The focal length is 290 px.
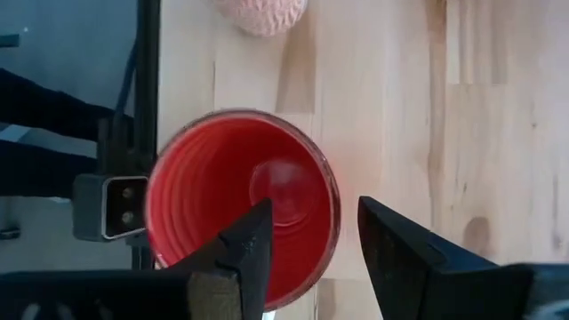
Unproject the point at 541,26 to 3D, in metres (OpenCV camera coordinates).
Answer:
(0.172, -0.092, 0.196)

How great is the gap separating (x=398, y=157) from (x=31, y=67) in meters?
1.71

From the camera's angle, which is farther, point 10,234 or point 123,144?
point 10,234

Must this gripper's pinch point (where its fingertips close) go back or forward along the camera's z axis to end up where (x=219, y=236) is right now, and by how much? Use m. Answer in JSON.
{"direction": "back", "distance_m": 0.036}

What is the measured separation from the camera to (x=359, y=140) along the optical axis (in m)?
0.22

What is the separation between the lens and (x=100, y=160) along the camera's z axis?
204mm

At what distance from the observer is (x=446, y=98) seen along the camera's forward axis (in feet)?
0.68

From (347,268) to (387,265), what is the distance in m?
0.15

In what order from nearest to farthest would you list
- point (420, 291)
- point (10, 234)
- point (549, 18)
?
point (420, 291) < point (549, 18) < point (10, 234)

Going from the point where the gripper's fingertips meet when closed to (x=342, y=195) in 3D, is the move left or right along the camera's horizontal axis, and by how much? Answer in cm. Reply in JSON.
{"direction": "right", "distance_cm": 3.0}

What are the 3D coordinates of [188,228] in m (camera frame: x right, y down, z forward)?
(-0.052, 0.034, 0.146)

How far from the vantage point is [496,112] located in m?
0.20

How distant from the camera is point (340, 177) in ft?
0.72

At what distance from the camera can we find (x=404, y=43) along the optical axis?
0.695 feet

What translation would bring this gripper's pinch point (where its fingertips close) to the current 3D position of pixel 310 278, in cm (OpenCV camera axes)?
(-0.2, 3.0, 0.9)

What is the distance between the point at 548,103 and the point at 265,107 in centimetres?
19.9

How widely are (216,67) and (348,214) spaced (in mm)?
158

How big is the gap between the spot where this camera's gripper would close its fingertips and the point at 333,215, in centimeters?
1.1

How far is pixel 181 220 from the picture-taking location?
0.14 meters

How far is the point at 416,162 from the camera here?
0.690 feet

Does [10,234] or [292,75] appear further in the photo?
[10,234]

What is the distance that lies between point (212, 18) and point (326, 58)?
0.335 ft

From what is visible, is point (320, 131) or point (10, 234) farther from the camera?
point (10, 234)

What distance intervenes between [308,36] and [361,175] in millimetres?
114

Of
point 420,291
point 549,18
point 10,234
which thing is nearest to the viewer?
point 420,291

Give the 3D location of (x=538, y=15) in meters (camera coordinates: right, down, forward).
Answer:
(0.170, -0.099, 0.197)

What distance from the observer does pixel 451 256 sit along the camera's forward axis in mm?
63
